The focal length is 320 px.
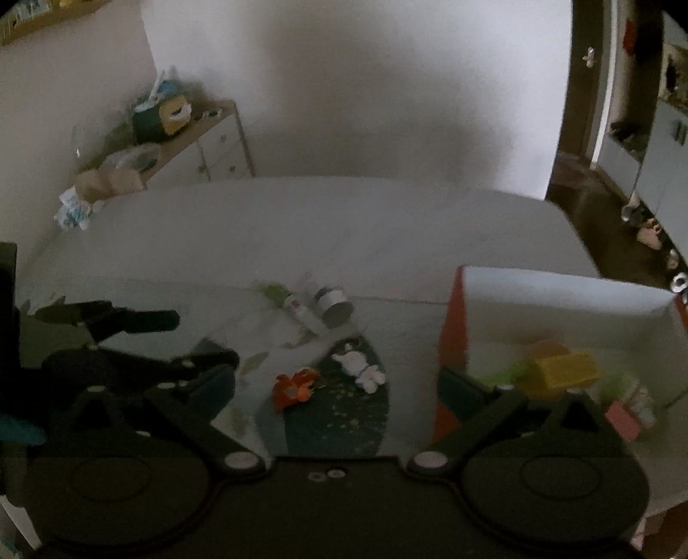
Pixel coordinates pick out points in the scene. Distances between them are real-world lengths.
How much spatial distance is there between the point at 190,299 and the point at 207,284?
0.034 metres

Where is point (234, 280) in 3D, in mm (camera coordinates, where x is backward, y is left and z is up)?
(-433, 146, 18)

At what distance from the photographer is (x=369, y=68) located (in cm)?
91.1

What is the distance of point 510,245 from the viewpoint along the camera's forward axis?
1.382 ft

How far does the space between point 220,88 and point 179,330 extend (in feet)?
3.661

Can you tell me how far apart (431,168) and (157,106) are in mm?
1047

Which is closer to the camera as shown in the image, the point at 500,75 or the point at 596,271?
the point at 596,271

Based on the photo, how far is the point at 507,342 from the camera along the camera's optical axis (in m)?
0.311

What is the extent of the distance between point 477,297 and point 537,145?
110.5 cm

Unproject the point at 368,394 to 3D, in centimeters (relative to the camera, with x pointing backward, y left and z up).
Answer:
(-30.3, -3.0, -9.9)

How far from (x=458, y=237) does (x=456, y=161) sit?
2.783ft

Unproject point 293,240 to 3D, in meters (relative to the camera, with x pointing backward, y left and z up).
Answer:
(-0.477, 0.069, 0.081)

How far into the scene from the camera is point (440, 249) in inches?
16.92

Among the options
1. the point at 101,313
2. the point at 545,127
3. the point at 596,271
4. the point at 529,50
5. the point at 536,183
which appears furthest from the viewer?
the point at 536,183

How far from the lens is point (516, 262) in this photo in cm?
39.9

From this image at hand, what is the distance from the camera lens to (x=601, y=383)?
10.03 inches

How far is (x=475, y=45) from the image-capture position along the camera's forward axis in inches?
29.78

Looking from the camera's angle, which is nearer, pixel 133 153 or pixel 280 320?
pixel 280 320

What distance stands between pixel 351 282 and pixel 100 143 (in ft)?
3.233

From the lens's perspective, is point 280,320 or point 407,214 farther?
point 407,214

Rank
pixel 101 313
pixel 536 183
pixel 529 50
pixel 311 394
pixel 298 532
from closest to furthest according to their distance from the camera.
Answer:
pixel 298 532 → pixel 101 313 → pixel 311 394 → pixel 529 50 → pixel 536 183

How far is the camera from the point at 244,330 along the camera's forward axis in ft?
1.226

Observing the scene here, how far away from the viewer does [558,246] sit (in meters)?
0.409
